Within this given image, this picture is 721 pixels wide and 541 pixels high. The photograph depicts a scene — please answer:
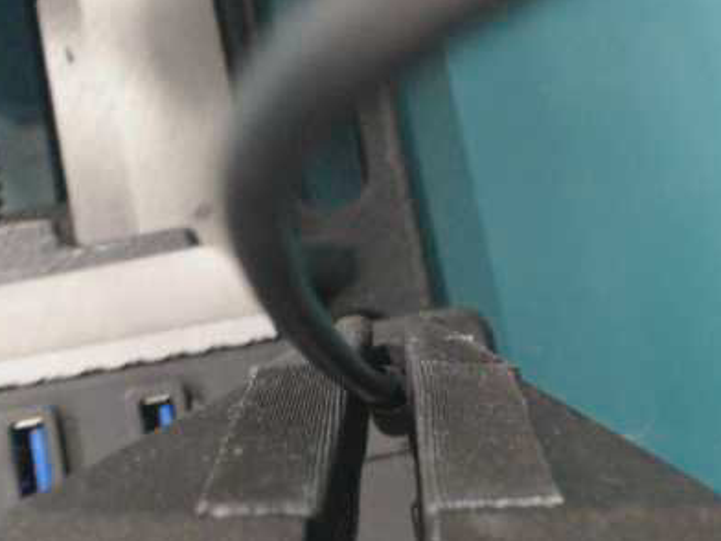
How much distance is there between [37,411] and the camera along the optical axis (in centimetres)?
19.8

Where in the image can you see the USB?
(385, 385)

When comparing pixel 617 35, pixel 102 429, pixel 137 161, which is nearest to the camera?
pixel 102 429

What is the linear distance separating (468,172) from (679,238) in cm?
4.9

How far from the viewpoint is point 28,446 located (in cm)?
19.9

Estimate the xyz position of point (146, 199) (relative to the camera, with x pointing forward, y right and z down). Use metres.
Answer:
(0.231, -0.041, -0.013)

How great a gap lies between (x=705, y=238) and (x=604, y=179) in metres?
0.026

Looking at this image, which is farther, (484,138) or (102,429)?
(484,138)

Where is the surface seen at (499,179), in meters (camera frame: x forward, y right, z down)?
(0.264, 0.031, -0.020)

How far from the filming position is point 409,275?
0.249 m

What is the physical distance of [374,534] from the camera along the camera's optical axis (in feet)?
0.637

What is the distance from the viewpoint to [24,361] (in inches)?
7.95

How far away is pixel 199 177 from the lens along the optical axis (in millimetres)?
232

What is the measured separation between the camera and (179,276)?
0.205 m

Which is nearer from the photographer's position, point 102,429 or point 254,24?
point 102,429

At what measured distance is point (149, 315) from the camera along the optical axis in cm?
20.4

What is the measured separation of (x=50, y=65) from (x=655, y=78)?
0.430 feet

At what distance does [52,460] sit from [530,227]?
117 mm
